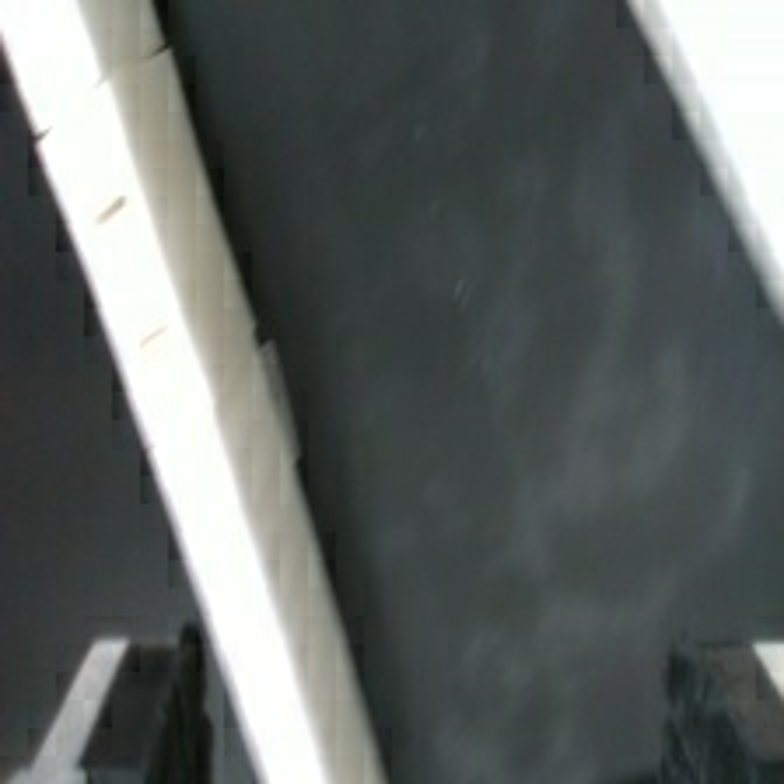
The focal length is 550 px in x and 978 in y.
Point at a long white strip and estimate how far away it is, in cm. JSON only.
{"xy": [117, 152], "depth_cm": 12.8}
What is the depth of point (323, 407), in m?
0.17
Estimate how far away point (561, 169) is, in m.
0.15
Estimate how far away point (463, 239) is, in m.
0.15
